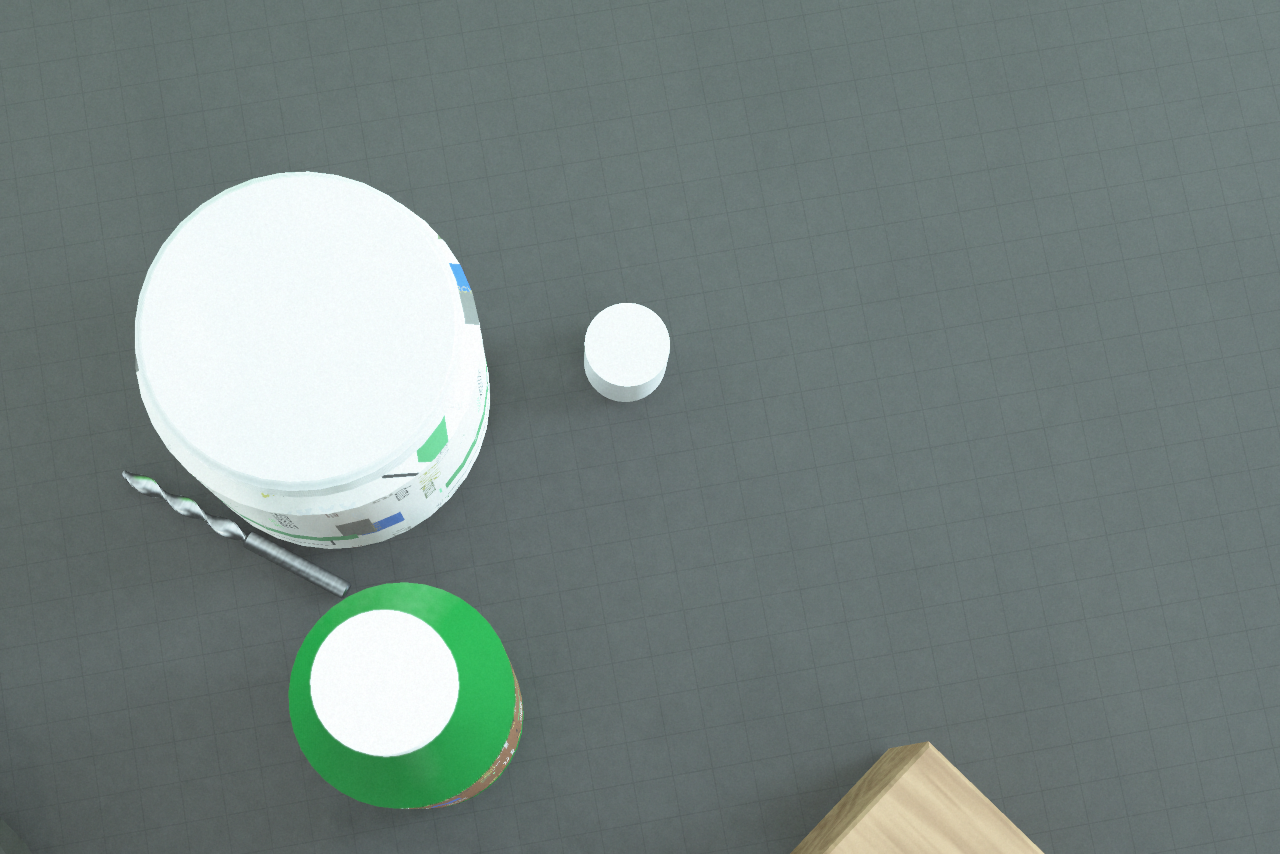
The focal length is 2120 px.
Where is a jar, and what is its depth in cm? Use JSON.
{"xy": [314, 359], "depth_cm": 52.1}
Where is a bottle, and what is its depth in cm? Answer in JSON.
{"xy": [405, 698], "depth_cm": 44.1}
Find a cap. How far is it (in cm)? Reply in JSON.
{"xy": [626, 352], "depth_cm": 59.9}
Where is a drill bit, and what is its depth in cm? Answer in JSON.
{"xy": [249, 539], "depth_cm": 60.4}
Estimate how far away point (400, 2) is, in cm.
64.0
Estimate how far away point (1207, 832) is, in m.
0.604
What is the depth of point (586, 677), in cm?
60.6
